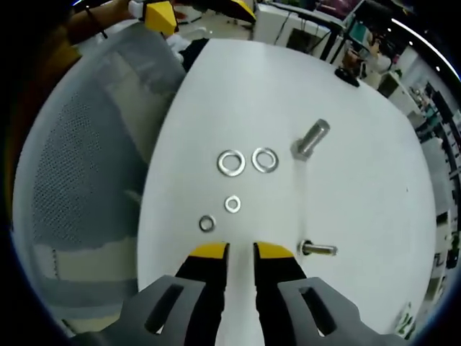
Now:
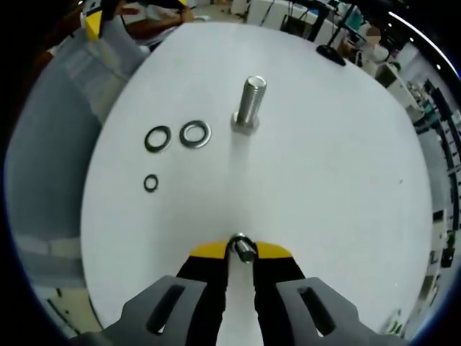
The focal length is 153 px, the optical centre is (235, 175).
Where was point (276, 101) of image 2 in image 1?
hidden
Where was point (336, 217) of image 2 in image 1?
[363, 221]
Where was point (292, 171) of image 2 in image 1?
[336, 188]
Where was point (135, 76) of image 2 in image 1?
[180, 93]
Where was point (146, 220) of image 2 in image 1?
[230, 238]
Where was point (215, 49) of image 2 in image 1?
[255, 73]
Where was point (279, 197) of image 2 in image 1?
[329, 209]
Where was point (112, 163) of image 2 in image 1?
[179, 185]
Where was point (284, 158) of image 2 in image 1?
[330, 179]
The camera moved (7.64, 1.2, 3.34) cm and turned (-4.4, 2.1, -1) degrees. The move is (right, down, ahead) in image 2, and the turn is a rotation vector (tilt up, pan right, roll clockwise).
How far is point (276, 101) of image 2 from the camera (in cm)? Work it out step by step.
Match in image 1: hidden, so can't triangulate
Depth by eye ≈ 19.1 cm
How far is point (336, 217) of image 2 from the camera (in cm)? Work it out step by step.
Match in image 1: (363, 221)
Lens distortion: too large to triangulate
Depth by eye ≈ 15.2 cm
